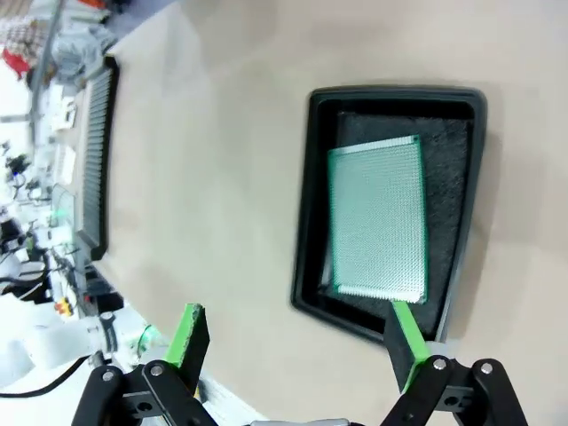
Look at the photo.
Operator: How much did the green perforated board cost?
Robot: The photo can't tell me what the board cost.
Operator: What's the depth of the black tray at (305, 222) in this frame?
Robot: 26.0 cm
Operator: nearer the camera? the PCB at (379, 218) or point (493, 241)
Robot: point (493, 241)
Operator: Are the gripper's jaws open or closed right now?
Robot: The gripper is open, with its two green-tipped fingers spread well apart.
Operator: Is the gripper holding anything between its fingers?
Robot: No, there is nothing held between its fingers, though the right fingertip overlaps the edge of the black tray in view and may be touching it or the board.
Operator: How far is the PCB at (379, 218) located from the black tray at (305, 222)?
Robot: 6.0 cm
